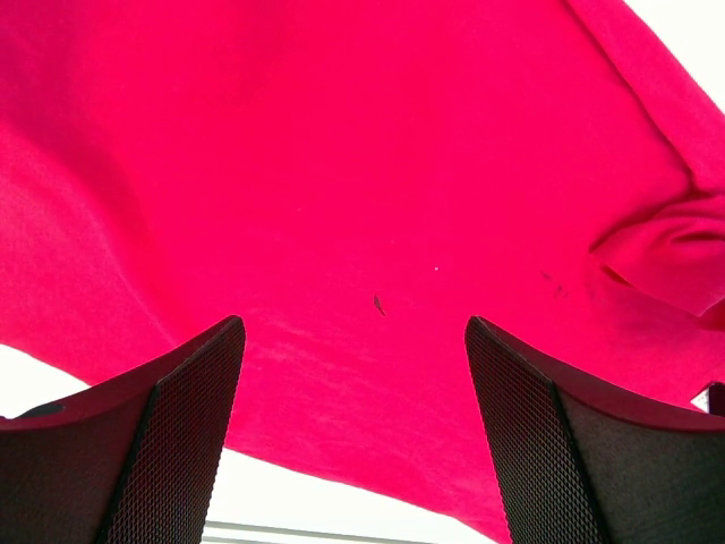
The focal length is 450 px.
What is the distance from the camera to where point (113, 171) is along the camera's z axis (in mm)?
273

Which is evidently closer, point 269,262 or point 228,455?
point 269,262

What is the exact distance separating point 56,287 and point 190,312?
90mm

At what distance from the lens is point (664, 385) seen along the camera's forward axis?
1.219ft

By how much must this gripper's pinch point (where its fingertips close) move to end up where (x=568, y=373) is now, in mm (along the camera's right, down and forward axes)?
(48, 4, -52)

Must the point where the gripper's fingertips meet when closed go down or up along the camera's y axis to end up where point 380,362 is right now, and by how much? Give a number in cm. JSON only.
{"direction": "down", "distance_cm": 4.9}

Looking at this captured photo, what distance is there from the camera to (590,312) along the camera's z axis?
338mm

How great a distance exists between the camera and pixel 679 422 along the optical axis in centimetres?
6.5

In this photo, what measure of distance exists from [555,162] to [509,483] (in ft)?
0.777

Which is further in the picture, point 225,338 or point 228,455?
point 228,455

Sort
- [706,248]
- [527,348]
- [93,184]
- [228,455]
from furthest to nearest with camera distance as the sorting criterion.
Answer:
[228,455], [706,248], [93,184], [527,348]

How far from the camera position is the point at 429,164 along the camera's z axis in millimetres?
286

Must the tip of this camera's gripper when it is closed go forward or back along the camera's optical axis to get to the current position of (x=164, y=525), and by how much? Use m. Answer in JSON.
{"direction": "back", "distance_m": 0.060}

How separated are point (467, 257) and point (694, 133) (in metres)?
0.163

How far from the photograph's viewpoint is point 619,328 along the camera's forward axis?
0.346m

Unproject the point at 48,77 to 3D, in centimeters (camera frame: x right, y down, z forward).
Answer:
(-17.5, -10.9, 24.4)

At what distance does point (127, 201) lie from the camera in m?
0.280

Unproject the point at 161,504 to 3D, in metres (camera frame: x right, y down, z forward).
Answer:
(-0.040, 0.046, 0.088)

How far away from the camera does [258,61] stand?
0.256 metres

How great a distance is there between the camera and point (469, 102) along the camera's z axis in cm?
27.3

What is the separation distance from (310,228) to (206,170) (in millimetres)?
74

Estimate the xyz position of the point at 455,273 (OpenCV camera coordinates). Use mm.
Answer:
(66, -1, 317)

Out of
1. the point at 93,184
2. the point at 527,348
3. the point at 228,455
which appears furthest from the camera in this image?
the point at 228,455

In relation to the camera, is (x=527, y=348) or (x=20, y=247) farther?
(x=20, y=247)

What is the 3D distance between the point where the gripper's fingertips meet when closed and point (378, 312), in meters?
0.176

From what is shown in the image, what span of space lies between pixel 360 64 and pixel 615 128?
0.169m

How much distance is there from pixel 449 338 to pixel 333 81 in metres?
0.197
